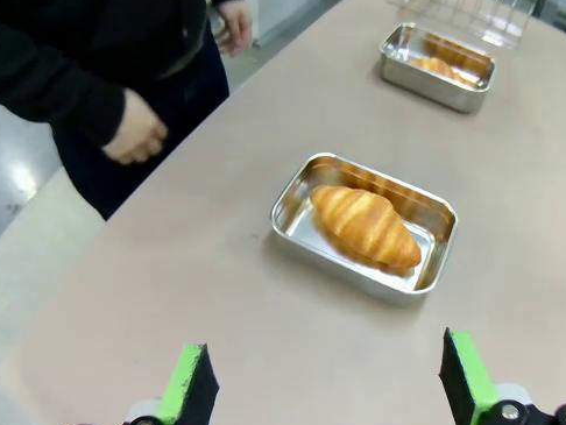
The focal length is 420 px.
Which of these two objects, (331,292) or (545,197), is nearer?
(331,292)

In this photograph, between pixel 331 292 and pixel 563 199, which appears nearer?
pixel 331 292

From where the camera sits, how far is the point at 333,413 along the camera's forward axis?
36.9 cm

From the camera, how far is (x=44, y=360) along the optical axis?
0.392 metres

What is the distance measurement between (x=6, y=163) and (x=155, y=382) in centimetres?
192.5

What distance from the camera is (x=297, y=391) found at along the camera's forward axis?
1.255ft

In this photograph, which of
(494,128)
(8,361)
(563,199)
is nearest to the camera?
(8,361)

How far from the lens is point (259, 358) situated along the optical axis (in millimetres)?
402

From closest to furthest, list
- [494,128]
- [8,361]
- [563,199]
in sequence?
[8,361], [563,199], [494,128]

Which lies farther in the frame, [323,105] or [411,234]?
[323,105]

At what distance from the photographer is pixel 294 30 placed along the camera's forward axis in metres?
2.386

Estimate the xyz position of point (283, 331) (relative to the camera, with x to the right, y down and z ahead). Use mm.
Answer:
(0, 120, 418)

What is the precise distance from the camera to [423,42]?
67.0cm

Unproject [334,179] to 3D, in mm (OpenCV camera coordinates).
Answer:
(62, -39, 503)

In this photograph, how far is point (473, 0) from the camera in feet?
2.824

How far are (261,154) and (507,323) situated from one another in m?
0.372

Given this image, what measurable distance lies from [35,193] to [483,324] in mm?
1849

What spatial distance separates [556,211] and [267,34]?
2.097 m

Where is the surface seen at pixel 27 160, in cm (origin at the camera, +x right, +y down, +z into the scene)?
(-125.0, -25.9, 179.4)

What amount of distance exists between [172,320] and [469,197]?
397 millimetres

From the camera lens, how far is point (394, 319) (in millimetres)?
425

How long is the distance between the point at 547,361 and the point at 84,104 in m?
0.611

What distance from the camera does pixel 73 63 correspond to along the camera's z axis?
43.7 centimetres
